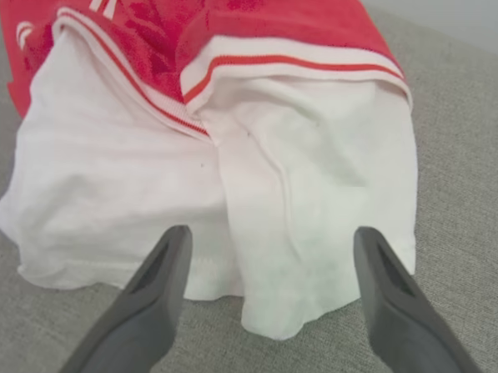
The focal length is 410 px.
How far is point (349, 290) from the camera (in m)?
0.180
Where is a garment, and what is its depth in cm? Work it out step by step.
Position in the image: (210, 88)
Opposite edges: (21, 112), (409, 117)
Size in pixels = √((409 - 21)² + (117 - 112)²) = 388 px
Actual size ≈ 16.1 cm
Depth = focal length · actual size / size in pixels = 410 · 16.1 / 388 = 17.0 cm
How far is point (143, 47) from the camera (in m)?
0.185
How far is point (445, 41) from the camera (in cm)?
33.1
